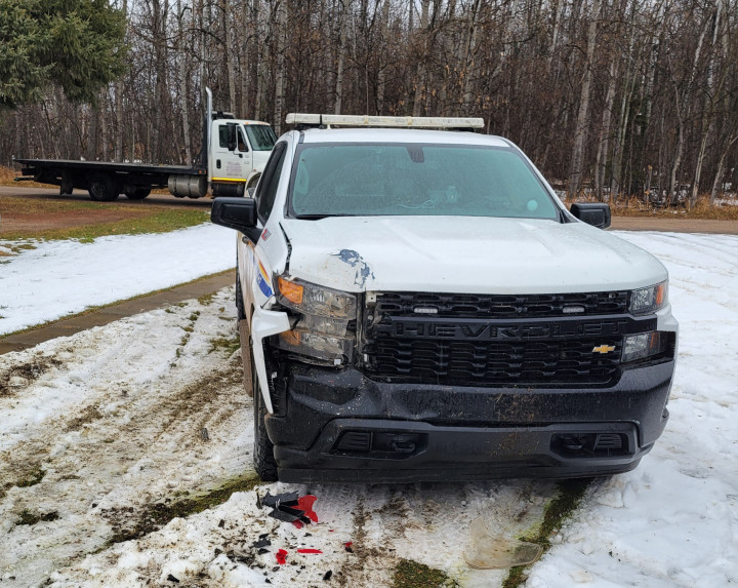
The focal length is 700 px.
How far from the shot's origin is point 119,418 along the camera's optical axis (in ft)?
14.9

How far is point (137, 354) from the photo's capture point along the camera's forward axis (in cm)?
593

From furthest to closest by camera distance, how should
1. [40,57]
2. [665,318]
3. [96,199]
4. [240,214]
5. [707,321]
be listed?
[96,199], [40,57], [707,321], [240,214], [665,318]

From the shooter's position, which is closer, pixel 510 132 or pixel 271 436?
pixel 271 436

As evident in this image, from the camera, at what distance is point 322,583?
2756 mm

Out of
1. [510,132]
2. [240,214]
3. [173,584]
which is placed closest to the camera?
[173,584]

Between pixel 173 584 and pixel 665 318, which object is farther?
pixel 665 318

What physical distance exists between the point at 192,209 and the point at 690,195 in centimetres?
1907

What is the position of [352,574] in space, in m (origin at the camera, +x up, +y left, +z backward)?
(-1.13, 0.07, -2.84)

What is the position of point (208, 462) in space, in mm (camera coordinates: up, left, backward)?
(-926, 884, -3877)

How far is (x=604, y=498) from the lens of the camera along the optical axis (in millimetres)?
3533

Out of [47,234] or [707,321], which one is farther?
[47,234]

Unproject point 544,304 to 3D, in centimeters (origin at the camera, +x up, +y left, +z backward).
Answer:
(-4, -74, -298)

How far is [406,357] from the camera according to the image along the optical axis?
296cm

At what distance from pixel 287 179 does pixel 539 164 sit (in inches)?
1158

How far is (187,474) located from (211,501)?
37 cm

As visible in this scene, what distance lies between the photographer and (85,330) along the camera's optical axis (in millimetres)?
6449

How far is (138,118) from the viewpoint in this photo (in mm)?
48312

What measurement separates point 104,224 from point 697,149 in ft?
82.5

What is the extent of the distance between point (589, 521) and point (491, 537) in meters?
0.50

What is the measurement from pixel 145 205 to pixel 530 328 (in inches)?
829

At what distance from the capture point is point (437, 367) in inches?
117

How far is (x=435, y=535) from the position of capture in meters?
3.18
